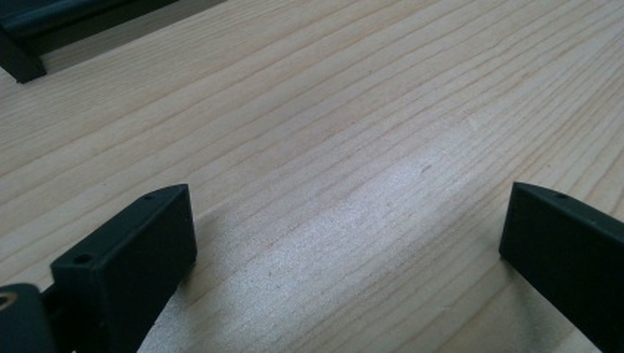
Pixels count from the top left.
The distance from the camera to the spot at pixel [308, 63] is 141 millimeters.
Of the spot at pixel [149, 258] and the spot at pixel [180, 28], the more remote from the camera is the spot at pixel [180, 28].
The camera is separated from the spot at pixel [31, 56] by 134 millimeters.
